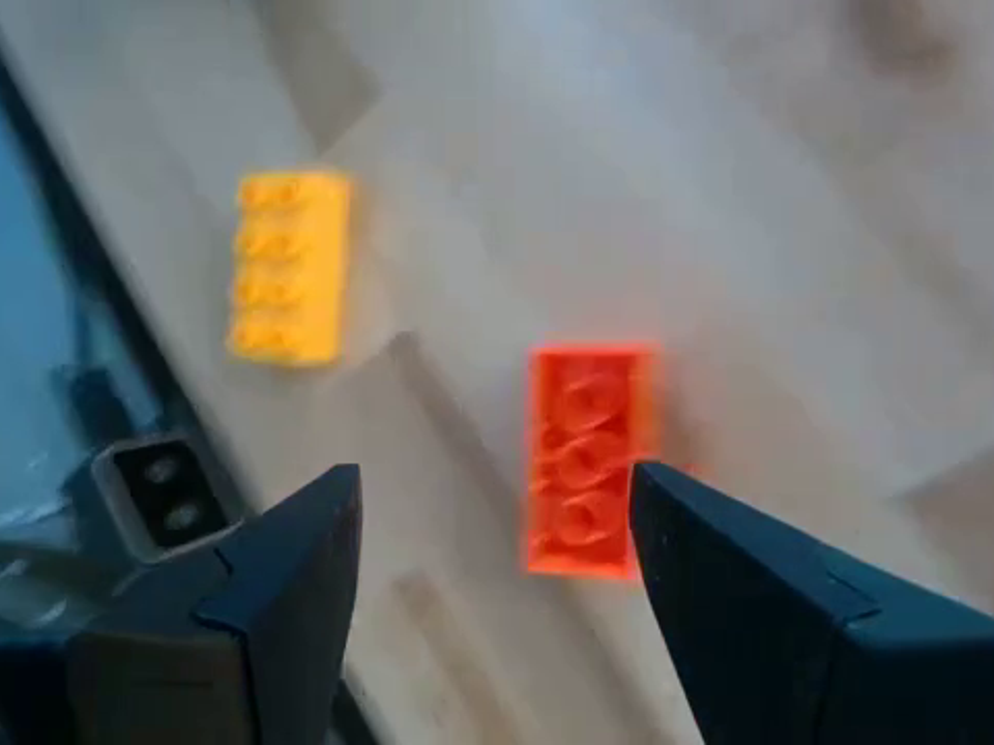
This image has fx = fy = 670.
the yellow two-by-four brick offset from the jaw tips along pointing direction	4.8 inches.
lateral correction for the yellow two-by-four brick	Left 2.4 inches.
the orange-red block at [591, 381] left-right relation to gripper	Right.
the orange-red block depth along approach from the fingertips	2.9 inches.
